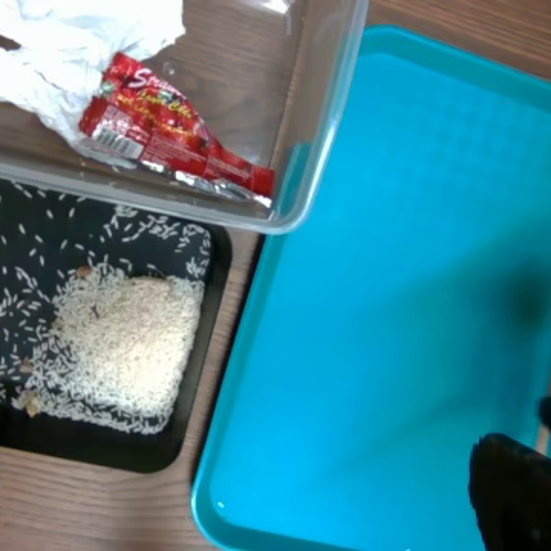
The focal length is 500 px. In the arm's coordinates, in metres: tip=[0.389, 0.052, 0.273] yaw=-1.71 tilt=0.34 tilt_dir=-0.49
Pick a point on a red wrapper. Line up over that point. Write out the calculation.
Red wrapper: at (144, 123)
Spot straight below the gripper: (190, 271)
Error right in the image ≈ -0.030 m
Error up in the image ≈ 0.100 m
Image right, in the arm's axes = (cos(yaw), sin(yaw)) = (cos(-1.71), sin(-1.71)) = (-0.139, -0.990)
Image up, in the arm's axes = (-sin(yaw), cos(yaw)) = (0.990, -0.139)
Move = error right * image right + error up * image up = -0.030 * (-0.139, -0.990) + 0.100 * (0.990, -0.139) = (0.103, 0.016) m
Target = tip + move = (0.389, 0.052) + (0.103, 0.016) = (0.492, 0.068) m
Length of the move = sqrt(0.103^2 + 0.016^2) = 0.104 m
Lined up already (within 0.02 m)? 0.104 >= 0.02, so no
